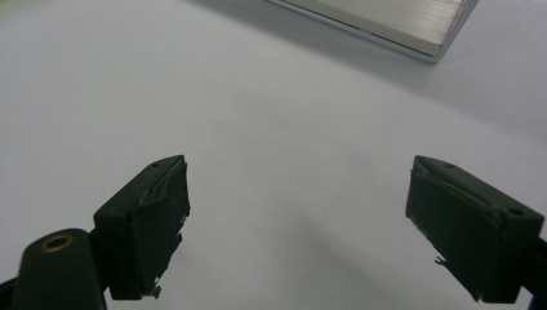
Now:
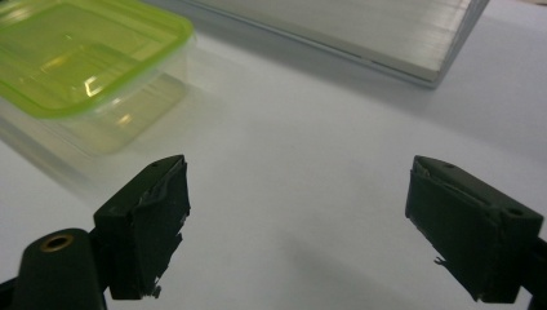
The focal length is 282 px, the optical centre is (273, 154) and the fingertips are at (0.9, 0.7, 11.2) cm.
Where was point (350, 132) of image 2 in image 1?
[346, 110]
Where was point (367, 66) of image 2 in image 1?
[364, 38]
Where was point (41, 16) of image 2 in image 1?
out of view
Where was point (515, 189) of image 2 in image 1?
[516, 172]
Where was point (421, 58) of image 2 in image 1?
[422, 31]
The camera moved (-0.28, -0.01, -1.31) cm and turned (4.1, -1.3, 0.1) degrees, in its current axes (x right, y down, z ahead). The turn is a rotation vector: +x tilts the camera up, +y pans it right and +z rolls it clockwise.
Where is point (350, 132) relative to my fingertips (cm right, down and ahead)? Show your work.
Match in image 1: (346, 110)
Lens distortion: small
Without the rotation = (346, 110) rotated by (-4.1, 1.3, -0.1) degrees = (352, 130)
Disparity in x = 352 - 350 = 2 px, too small to triangulate
Depth by eye ≈ 19.7 cm
Right of the camera = (x - centre x) · depth / focal length = (350 - 273) · 19.7 / 282 = 5.4 cm
Down from the camera = (y - centre y) · depth / focal length = (132 - 154) · 19.7 / 282 = -1.5 cm
Offset = (right, down, depth) - fingertips = (5.4, -1.5, 19.7) - (0.9, 0.7, 11.2) = (4.5, -2.2, 8.5) cm
Between the fingers? no
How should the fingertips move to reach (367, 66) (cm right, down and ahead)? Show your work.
Match in image 1: (364, 38)
Lens distortion: small
Without the rotation = (364, 38) rotated by (-4.1, 1.3, -0.1) degrees = (368, 60)
Disparity in y = 60 - 66 = -6 px, too small to triangulate
Depth by eye ≈ 24.1 cm
Right of the camera = (x - centre x) · depth / focal length = (367 - 273) · 24.1 / 282 = 8.0 cm
Down from the camera = (y - centre y) · depth / focal length = (66 - 154) · 24.1 / 282 = -7.5 cm
Offset = (right, down, depth) - fingertips = (8.0, -7.5, 24.1) - (0.9, 0.7, 11.2) = (7.1, -8.2, 12.9) cm
Between the fingers? no
